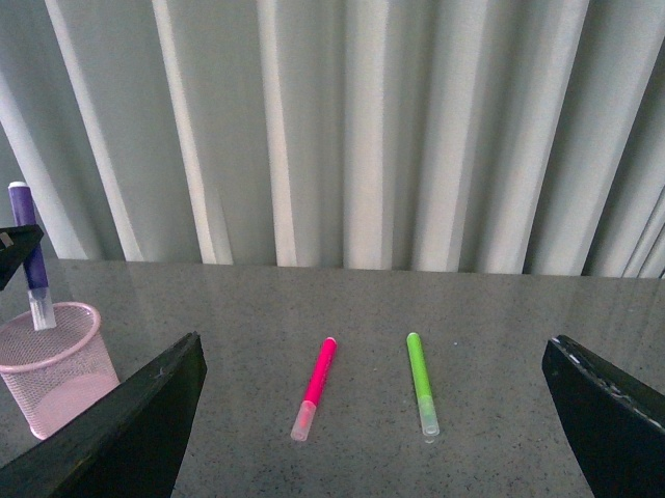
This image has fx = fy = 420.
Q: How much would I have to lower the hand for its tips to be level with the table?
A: The fingertips are 26.8cm off the table.
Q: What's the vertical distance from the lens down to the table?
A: The camera is 33.6cm above the table.
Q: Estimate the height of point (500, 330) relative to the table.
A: Relative to the table, the height of point (500, 330) is 0.0cm.
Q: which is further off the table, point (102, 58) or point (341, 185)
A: Of point (102, 58) and point (341, 185), point (102, 58) is higher.
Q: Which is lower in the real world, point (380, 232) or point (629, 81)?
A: The one that's lower is point (380, 232).
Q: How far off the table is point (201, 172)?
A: Measured up from the table, point (201, 172) is at 16.0cm.
